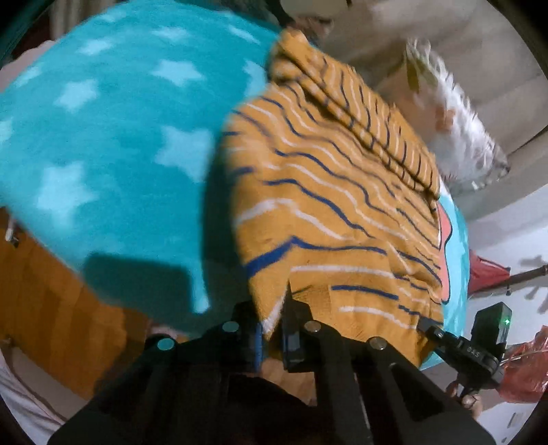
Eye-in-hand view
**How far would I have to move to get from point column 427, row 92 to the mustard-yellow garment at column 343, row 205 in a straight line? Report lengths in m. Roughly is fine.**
~0.37 metres.

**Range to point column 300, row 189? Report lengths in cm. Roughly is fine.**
~17 centimetres.

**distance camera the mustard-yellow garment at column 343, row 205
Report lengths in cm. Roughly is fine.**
~20 centimetres.

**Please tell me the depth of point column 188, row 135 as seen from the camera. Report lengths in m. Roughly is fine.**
~0.17 metres.

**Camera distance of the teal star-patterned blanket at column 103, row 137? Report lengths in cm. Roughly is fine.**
~13 centimetres.

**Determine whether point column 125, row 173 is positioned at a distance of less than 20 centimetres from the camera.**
Yep.

